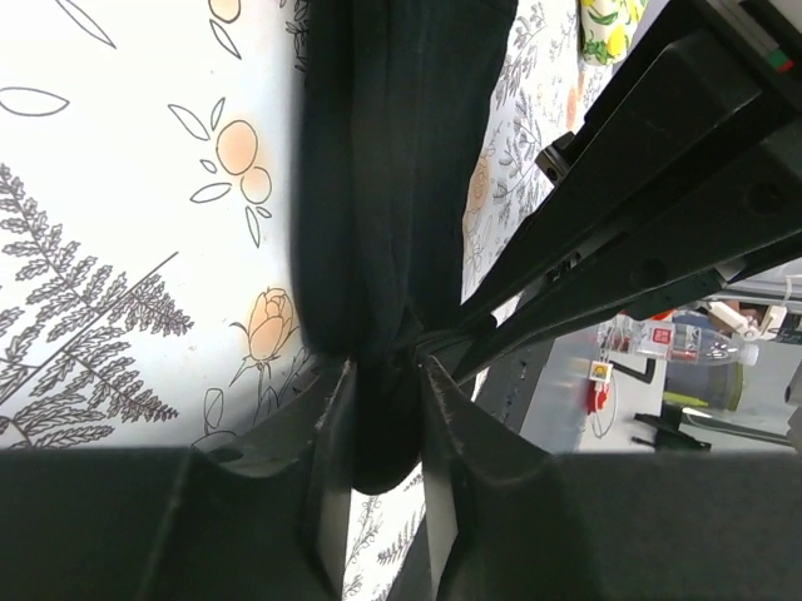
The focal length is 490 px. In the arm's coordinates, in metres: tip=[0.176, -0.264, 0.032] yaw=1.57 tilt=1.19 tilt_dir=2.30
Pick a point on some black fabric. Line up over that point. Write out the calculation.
Black fabric: at (402, 71)
Where the gripper would land: (386, 364)
Offset right in the image ≈ -0.008 m, ignoring height (the point only appears right of the landing spot because of the viewpoint)
Offset up in the image ≈ 0.080 m
Image right, in the arm's axes = (cos(yaw), sin(yaw)) = (cos(1.57), sin(1.57)) = (0.001, 1.000)
Image up, in the arm's axes = (-sin(yaw), cos(yaw)) = (-1.000, 0.001)
Move = offset right × image right + offset up × image up = -0.008 × (0.001, 1.000) + 0.080 × (-1.000, 0.001) = (-0.080, -0.008) m
Goal = tip + move = (0.176, -0.264) + (-0.080, -0.008) = (0.096, -0.272) m
Length of the move = √((-0.080)² + (-0.008)²) = 0.080 m
Lined up before the move (within 0.02 m)? 0.080 ≥ 0.02, so no
